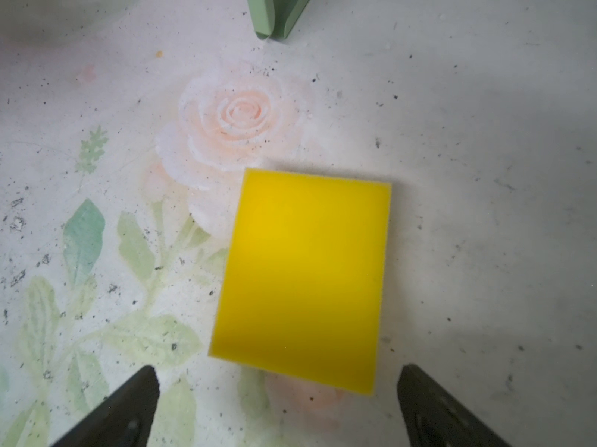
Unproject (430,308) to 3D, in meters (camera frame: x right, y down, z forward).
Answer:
(0.065, 0.040, 0.128)

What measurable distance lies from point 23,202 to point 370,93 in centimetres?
24.6

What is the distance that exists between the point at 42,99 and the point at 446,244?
0.979 ft

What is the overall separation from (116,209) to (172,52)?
0.12 m

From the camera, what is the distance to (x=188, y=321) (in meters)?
0.13

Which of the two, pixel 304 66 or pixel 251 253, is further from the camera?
pixel 304 66

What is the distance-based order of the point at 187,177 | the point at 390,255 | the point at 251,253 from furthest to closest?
the point at 187,177 > the point at 390,255 > the point at 251,253

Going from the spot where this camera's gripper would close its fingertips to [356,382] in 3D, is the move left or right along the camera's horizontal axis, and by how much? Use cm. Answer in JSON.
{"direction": "right", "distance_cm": 3.2}

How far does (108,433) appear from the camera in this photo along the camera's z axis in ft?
0.20

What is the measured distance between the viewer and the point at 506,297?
0.13 metres

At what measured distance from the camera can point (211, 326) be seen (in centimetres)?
13.2

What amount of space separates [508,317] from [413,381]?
0.07 meters

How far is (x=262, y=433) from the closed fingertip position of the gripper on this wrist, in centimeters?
5.0

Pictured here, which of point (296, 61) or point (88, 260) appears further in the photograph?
point (296, 61)

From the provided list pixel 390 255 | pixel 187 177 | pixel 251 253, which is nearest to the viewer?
pixel 251 253

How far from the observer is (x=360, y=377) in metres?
0.10

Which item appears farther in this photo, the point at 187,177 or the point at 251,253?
the point at 187,177

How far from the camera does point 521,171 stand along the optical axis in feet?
0.47

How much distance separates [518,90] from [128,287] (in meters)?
0.25

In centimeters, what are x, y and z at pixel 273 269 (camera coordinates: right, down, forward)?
(-1.2, 2.0, 11.3)

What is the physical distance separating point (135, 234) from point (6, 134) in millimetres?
146

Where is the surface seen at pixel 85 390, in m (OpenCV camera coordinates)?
(-0.121, 0.088, 0.127)

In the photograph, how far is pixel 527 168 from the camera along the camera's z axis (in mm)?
143

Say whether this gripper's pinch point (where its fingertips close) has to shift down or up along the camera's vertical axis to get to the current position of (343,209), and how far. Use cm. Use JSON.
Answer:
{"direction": "up", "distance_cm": 6.1}

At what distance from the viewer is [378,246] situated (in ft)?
0.37

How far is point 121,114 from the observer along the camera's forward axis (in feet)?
0.57

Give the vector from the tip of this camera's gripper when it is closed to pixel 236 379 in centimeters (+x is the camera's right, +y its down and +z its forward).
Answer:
(-2.4, 2.1, 3.4)
